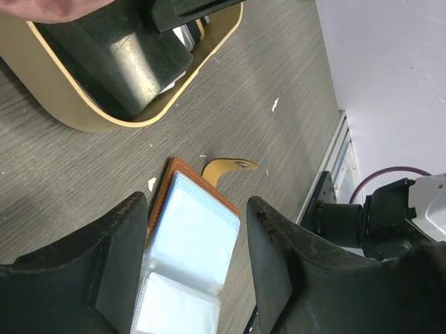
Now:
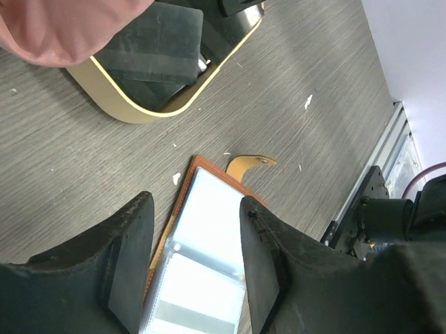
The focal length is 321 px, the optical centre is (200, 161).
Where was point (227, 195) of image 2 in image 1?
[204, 201]
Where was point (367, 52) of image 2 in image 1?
[321, 60]
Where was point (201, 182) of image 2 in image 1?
[179, 187]
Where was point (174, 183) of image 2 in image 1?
[149, 189]
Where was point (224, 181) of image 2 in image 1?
[200, 186]
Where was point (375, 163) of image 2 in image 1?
[325, 168]
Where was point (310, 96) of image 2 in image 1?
[276, 99]
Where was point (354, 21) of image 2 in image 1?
[312, 28]
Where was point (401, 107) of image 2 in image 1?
[344, 116]
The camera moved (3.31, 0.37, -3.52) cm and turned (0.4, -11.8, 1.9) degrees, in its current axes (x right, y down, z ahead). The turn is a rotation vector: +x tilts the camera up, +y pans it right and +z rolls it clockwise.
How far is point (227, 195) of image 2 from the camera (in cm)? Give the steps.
In image 1: (204, 201)
Lens distortion: small
Without the rotation = (204, 201) rotated by (-0.4, 11.8, -1.9) degrees = (273, 203)
Parallax in x = 273 - 227 = 46 px
Pixels from centre = 273 - 200 = 73 px
Depth = (focal length * move right - pixels from centre * move ahead) / parallax = (321 * 3.31 - 73 * (-3.52)) / 46 = (1062.51 - (-256.96)) / 46 = 1319.47 / 46 = 28.7 cm
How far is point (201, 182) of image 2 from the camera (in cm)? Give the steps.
In image 1: (179, 187)
Lens distortion: small
Without the rotation = (179, 187) rotated by (-0.4, 11.8, -1.9) degrees = (246, 189)
Parallax in x = 246 - 201 = 45 px
Pixels from centre = 246 - 200 = 46 px
Depth = (focal length * move right - pixels from centre * move ahead) / parallax = (321 * 3.31 - 46 * (-3.52)) / 45 = (1062.51 - (-161.92)) / 45 = 1224.43 / 45 = 27.2 cm
